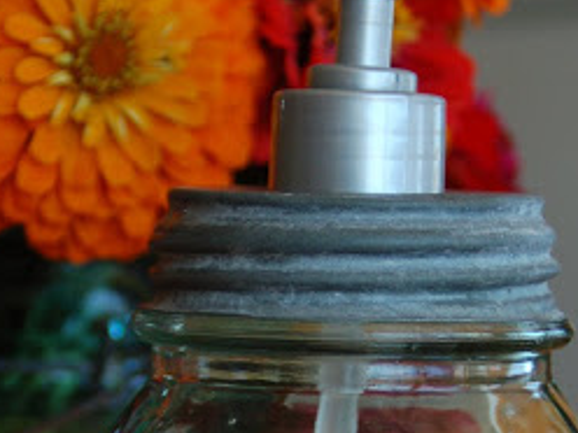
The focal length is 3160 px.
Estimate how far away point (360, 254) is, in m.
0.553
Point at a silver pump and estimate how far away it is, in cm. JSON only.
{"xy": [362, 82], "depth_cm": 56.5}
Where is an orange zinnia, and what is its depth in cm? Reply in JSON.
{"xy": [92, 75], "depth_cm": 64.0}
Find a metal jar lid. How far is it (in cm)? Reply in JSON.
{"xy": [355, 264], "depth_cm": 55.3}
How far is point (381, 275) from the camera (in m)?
0.553
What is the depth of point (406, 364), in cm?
57.5
